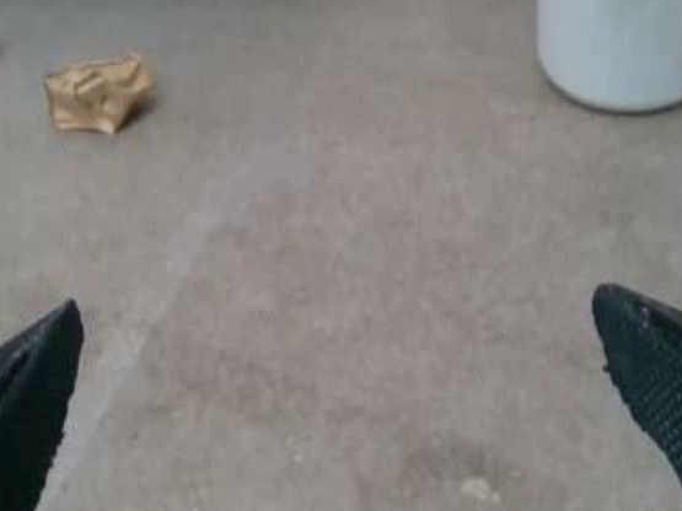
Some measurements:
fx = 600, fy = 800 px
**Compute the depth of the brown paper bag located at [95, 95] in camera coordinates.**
roughly 90.3 cm

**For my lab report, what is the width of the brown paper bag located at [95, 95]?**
roughly 10.6 cm

